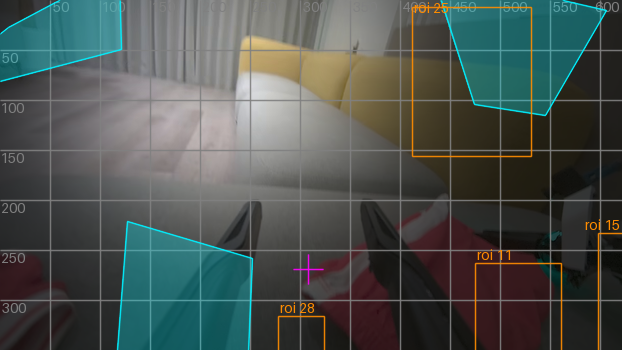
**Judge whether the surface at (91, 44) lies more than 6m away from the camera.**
no

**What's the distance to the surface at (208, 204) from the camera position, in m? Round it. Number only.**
0.3

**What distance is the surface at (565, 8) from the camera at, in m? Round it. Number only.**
0.8

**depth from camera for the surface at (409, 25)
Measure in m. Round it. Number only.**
1.6

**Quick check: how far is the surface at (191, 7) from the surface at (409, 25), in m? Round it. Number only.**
2.6

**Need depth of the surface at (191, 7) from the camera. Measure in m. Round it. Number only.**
2.9

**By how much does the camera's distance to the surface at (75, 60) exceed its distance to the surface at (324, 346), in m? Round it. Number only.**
2.6

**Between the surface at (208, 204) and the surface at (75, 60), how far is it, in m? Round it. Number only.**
3.8

